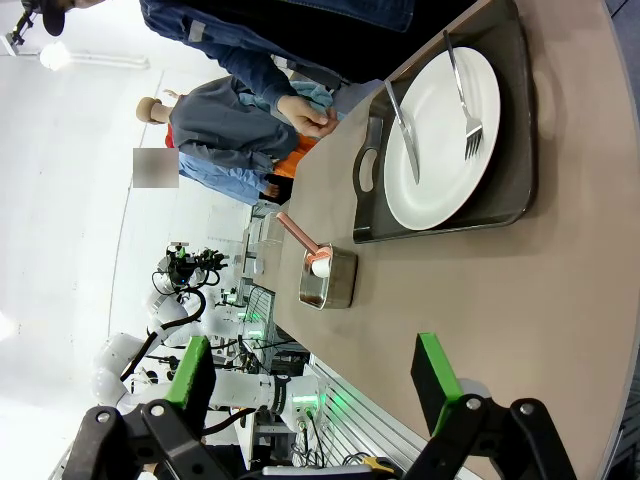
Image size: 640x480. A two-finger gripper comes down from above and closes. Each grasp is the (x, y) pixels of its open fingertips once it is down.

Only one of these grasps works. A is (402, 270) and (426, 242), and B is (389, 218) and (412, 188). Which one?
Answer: B

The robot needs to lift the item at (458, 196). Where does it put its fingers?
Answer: [[411, 241], [420, 199]]

